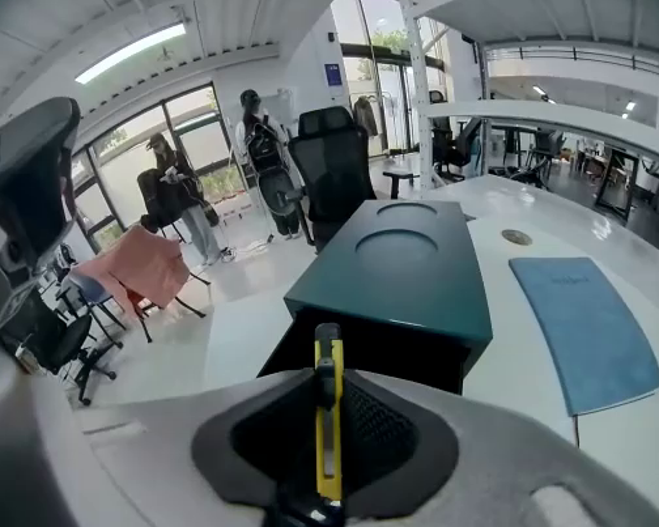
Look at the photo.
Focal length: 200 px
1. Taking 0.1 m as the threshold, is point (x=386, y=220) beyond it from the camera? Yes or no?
Yes
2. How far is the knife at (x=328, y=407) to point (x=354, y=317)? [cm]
About 6.2 cm apart.
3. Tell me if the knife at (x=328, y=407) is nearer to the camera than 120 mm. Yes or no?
Yes
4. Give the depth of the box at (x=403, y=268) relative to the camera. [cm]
Approximately 16.4 cm.
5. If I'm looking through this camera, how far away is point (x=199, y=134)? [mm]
The depth is 2842 mm.
